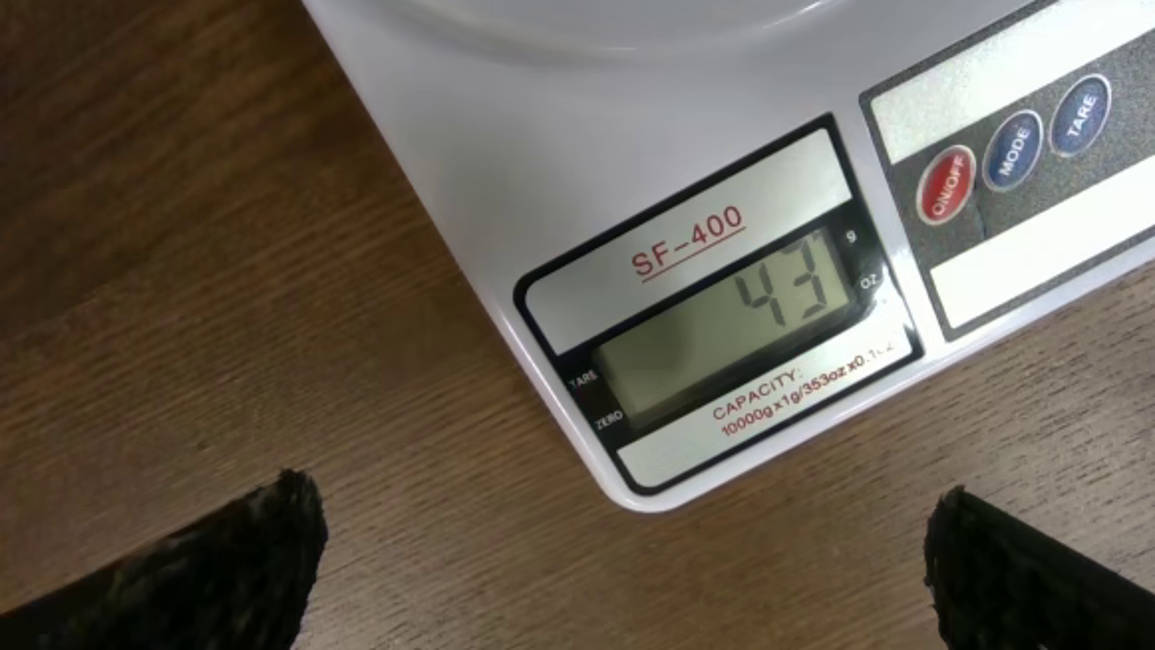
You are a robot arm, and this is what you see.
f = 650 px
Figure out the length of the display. 5.1cm
